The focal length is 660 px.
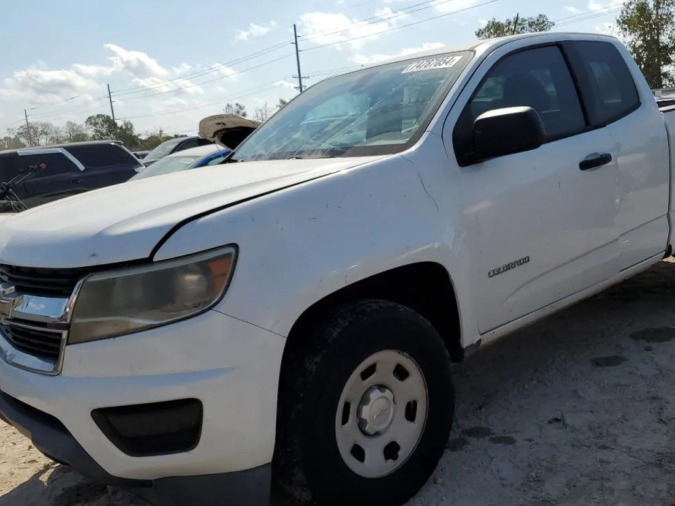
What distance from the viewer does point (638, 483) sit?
8.40 feet

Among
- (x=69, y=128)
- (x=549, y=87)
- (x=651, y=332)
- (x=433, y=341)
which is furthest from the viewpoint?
(x=69, y=128)

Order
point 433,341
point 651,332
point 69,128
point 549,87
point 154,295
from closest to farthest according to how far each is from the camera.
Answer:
1. point 154,295
2. point 433,341
3. point 549,87
4. point 651,332
5. point 69,128

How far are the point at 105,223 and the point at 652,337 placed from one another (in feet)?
11.2

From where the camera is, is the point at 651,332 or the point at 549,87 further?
the point at 651,332

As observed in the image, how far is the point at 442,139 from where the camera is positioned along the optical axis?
275cm

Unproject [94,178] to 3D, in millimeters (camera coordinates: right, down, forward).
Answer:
(-3727, -1153, 10439)

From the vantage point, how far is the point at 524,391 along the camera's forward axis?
11.7 feet

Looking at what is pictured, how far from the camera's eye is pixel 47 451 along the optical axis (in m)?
2.26

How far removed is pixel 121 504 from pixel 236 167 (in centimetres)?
153

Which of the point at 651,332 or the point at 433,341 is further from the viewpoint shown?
the point at 651,332

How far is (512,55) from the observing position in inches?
127

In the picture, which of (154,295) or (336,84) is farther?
(336,84)

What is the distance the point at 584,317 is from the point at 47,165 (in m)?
8.31

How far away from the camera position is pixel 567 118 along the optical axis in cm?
334

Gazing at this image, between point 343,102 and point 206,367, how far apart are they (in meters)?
1.79

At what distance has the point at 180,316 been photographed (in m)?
2.06

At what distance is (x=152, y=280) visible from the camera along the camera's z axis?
2.07 m

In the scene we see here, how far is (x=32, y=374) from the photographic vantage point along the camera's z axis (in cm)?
227

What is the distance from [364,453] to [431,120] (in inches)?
54.3

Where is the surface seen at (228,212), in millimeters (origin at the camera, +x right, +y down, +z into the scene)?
(-352, -133, 2179)

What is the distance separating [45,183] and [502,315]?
28.6 ft

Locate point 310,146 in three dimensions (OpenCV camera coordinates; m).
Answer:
(-0.12, -0.50, 3.16)
